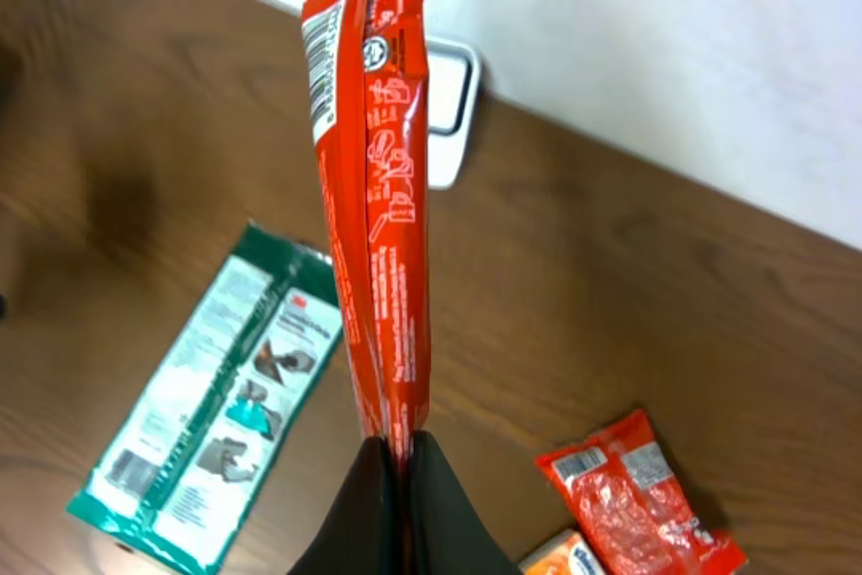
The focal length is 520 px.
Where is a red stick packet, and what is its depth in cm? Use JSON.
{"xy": [610, 473], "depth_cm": 44.5}
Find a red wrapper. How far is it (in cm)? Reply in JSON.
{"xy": [366, 50], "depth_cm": 8.1}
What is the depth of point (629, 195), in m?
0.565
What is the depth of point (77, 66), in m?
0.567
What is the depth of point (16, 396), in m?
0.467
